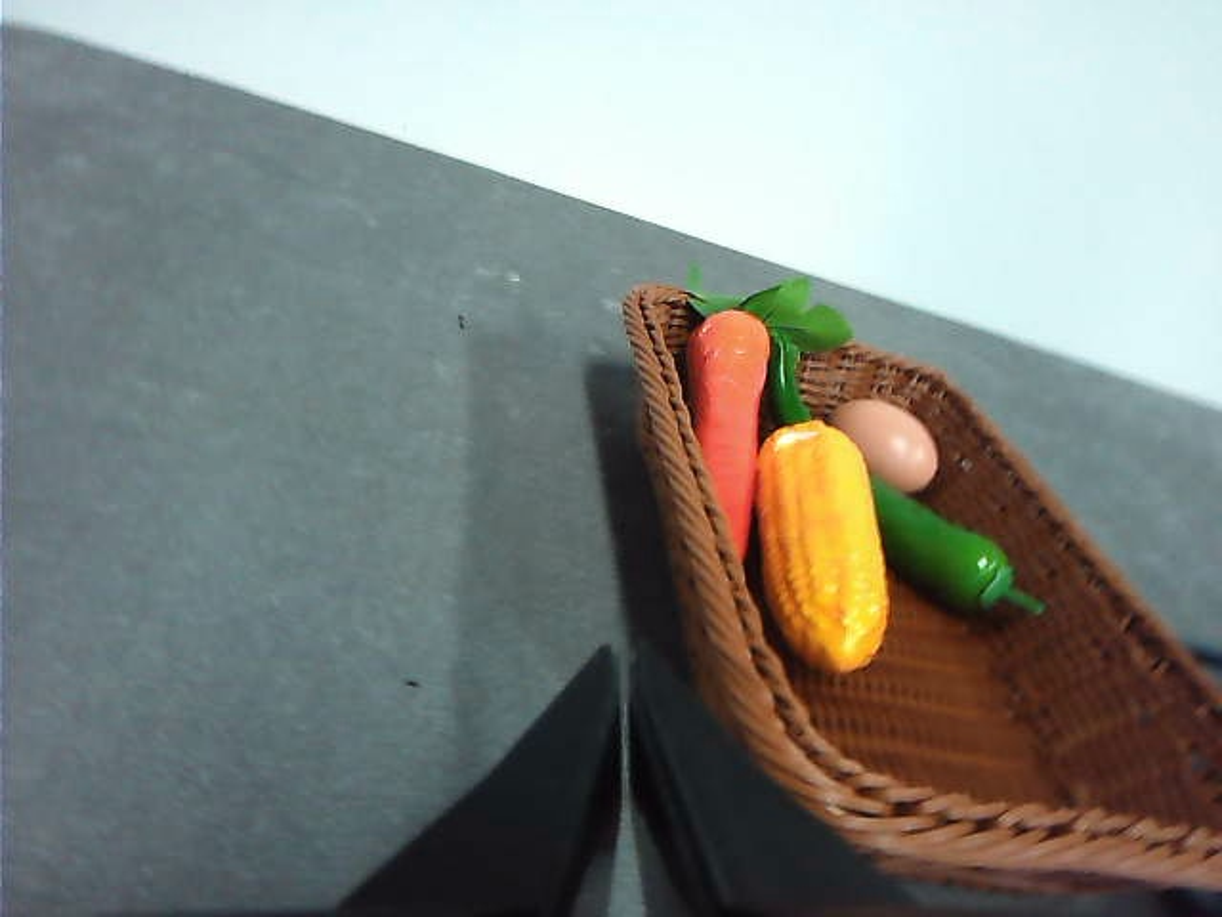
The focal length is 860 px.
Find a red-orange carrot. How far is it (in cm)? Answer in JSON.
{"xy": [726, 411], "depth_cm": 37.2}
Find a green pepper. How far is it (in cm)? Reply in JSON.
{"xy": [940, 549], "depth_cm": 36.9}
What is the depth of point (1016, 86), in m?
0.727
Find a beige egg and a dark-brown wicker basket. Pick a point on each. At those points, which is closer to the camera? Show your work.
Beige egg: pixel (886, 444), depth ≈ 42.8 cm
Dark-brown wicker basket: pixel (993, 736), depth ≈ 32.5 cm
Comparison: 32.5 < 42.8
Closer: dark-brown wicker basket
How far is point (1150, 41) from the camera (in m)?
0.717
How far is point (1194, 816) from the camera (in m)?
0.280
